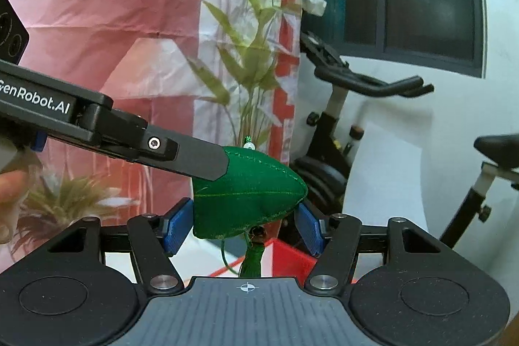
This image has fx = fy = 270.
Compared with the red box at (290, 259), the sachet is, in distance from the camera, closer.
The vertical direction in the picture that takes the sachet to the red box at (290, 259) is down.
